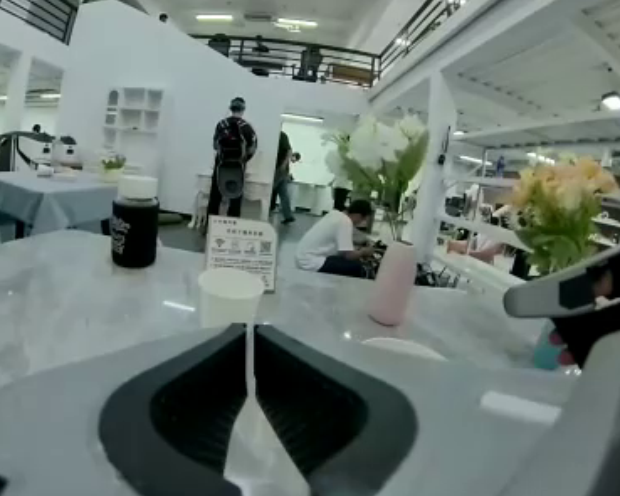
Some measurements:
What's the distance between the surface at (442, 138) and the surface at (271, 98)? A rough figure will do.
8 ft

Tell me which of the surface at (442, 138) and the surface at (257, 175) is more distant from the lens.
the surface at (257, 175)

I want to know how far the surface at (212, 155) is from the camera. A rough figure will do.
10 ft

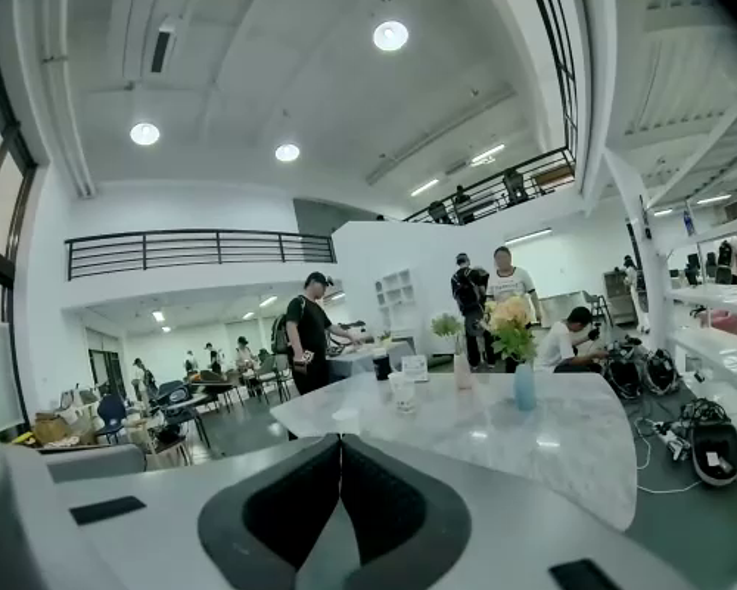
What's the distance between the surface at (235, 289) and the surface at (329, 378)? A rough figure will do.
11 ft

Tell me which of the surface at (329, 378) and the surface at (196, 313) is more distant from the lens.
the surface at (196, 313)

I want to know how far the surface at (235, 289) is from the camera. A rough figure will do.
14 ft

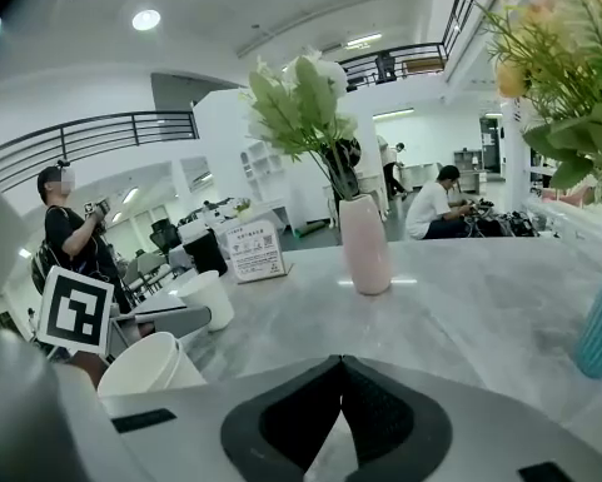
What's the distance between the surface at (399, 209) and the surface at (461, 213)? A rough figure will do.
6 ft

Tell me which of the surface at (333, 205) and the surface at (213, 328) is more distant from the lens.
the surface at (333, 205)

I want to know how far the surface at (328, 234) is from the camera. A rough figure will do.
10 ft

